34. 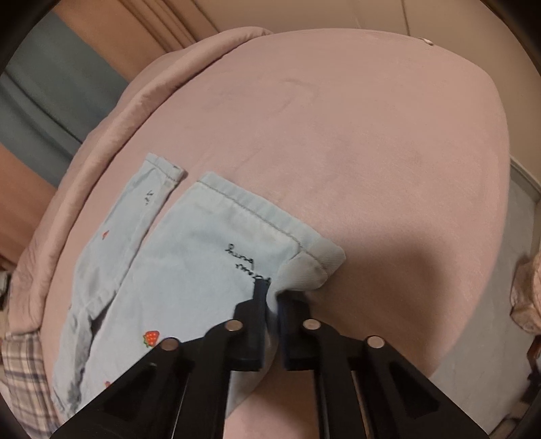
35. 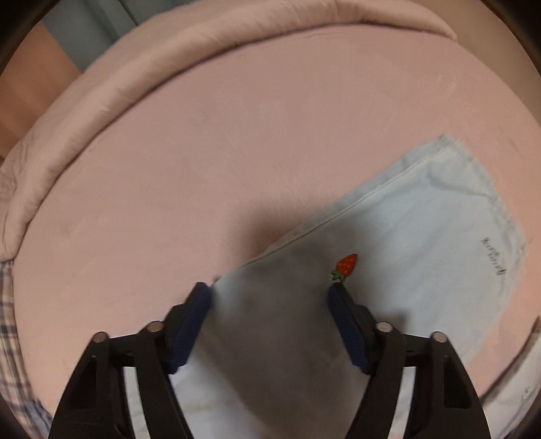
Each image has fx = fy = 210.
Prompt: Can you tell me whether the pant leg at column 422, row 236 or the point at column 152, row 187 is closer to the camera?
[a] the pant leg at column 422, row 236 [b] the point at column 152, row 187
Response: [a] the pant leg at column 422, row 236

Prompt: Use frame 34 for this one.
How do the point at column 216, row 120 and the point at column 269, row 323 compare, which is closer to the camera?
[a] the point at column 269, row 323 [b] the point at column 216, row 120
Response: [a] the point at column 269, row 323

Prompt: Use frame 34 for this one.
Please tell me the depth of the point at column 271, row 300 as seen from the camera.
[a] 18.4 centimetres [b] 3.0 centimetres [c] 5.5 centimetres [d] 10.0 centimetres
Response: [d] 10.0 centimetres

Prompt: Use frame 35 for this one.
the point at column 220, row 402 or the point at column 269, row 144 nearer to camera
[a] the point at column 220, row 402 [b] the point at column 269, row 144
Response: [a] the point at column 220, row 402

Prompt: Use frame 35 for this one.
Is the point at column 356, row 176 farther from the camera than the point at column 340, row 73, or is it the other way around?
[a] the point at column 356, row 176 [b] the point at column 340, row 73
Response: [b] the point at column 340, row 73

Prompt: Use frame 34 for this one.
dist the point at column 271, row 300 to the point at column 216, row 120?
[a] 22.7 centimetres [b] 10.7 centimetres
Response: [a] 22.7 centimetres

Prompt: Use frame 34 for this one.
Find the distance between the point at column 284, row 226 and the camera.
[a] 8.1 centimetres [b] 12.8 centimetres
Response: [b] 12.8 centimetres

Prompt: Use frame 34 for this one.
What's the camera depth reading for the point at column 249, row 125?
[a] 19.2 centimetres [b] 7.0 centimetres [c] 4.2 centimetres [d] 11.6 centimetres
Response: [a] 19.2 centimetres

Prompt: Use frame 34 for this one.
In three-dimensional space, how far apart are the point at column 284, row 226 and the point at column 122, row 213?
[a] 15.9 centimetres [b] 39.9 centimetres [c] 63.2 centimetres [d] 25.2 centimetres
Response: [d] 25.2 centimetres

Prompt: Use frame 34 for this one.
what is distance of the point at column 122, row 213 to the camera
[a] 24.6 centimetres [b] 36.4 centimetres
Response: [a] 24.6 centimetres

